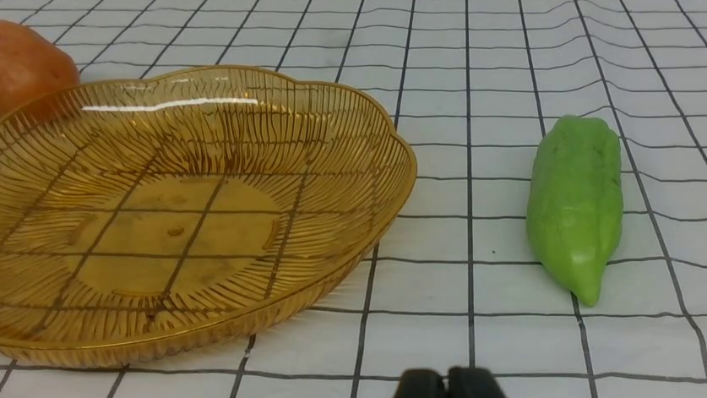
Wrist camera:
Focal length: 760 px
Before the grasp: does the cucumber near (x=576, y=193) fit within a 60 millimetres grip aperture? yes
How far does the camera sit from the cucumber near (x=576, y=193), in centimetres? 36 centimetres
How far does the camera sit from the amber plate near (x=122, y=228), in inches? 16 inches
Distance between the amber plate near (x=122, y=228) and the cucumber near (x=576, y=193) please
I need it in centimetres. 23 centimetres
